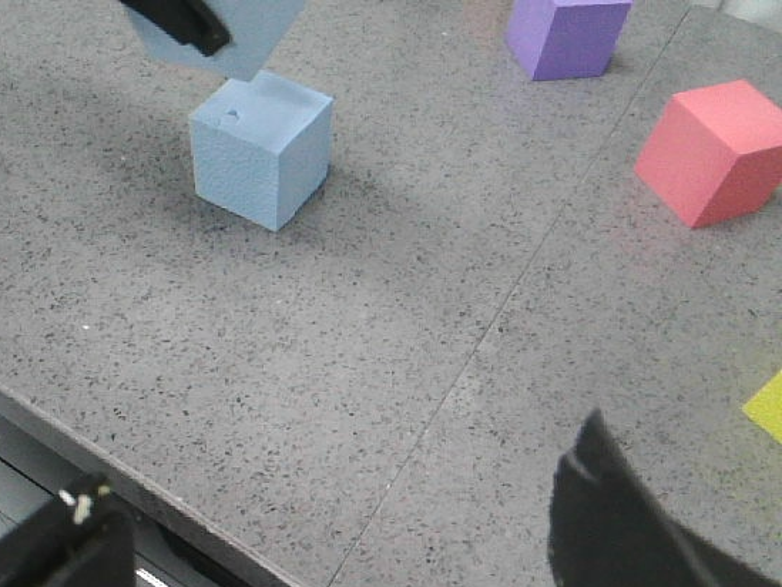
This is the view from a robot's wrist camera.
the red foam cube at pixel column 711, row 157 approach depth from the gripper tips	34 cm
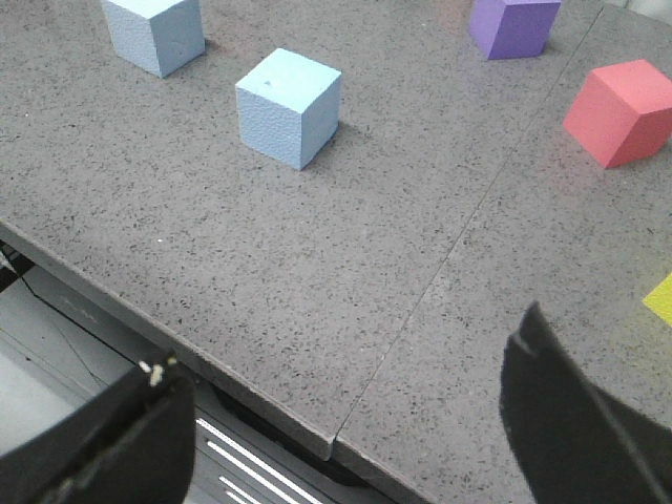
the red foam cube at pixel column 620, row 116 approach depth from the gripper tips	34 cm
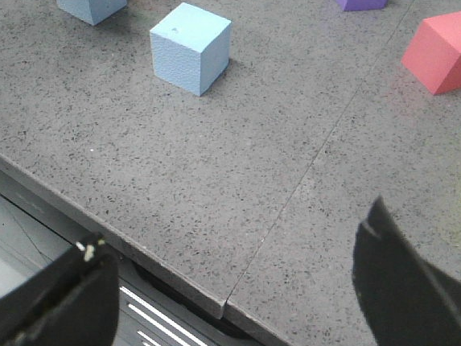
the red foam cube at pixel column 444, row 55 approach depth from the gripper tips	34 cm
